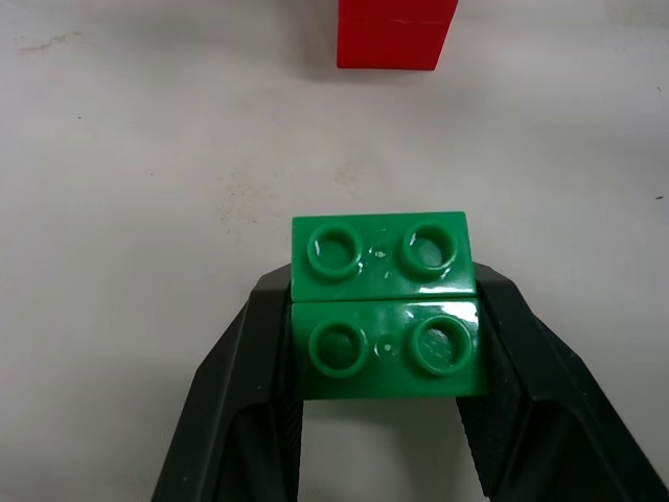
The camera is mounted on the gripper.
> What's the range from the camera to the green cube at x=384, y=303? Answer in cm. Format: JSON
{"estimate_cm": 7.4}
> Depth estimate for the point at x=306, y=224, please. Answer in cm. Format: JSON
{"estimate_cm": 7.9}
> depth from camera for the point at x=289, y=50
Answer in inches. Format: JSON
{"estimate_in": 5.2}
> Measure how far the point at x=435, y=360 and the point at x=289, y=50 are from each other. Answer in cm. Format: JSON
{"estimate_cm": 10.9}
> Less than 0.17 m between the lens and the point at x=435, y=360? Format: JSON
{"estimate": true}
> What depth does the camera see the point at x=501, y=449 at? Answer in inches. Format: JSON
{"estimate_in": 2.6}
